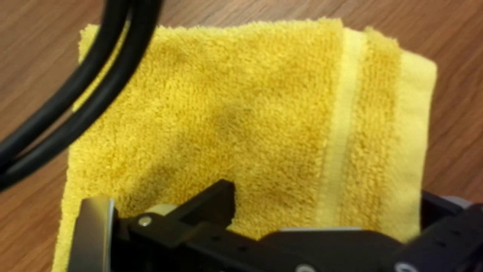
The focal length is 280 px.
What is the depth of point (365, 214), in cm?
12.9
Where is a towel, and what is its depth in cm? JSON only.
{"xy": [245, 95], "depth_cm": 14.1}
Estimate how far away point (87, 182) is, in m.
0.145
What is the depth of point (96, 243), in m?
0.085
